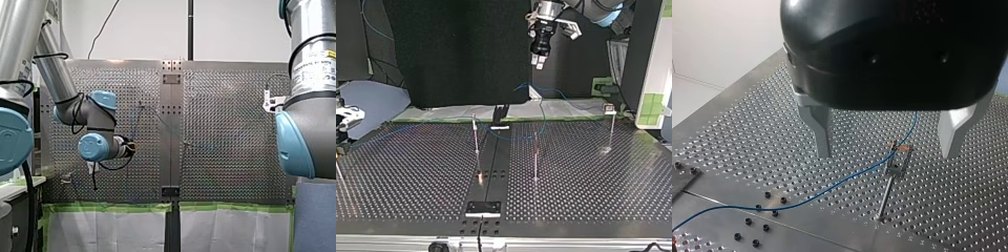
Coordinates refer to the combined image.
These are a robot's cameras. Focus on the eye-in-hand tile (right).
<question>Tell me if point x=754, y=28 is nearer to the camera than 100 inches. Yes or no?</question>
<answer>yes</answer>
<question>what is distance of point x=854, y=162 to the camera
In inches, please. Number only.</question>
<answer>26.0</answer>
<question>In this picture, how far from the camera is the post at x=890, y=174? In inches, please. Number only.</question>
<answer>19.1</answer>
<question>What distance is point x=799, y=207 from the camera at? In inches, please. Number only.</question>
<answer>21.8</answer>
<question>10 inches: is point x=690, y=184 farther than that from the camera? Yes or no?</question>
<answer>yes</answer>
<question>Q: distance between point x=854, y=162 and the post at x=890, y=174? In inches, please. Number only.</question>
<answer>7.1</answer>
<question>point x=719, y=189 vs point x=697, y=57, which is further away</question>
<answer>point x=697, y=57</answer>
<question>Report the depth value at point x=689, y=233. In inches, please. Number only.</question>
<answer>19.4</answer>
